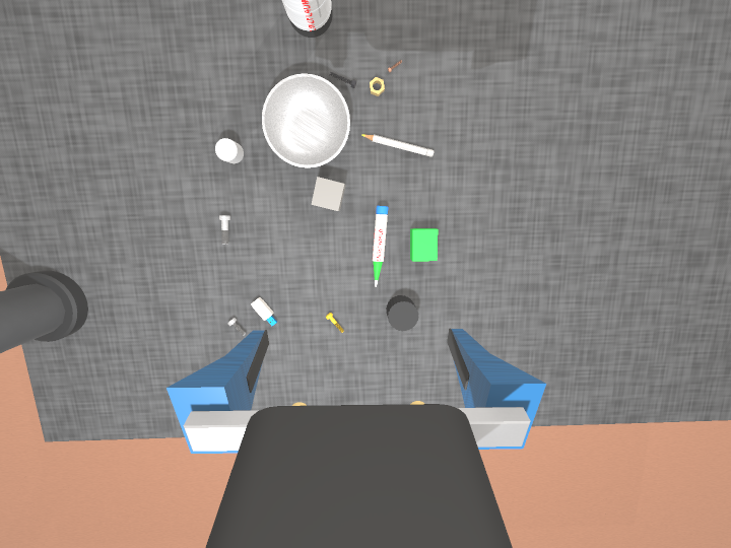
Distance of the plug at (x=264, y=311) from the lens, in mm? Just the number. 429
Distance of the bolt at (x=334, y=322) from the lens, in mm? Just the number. 437
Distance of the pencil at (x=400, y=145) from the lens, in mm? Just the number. 395
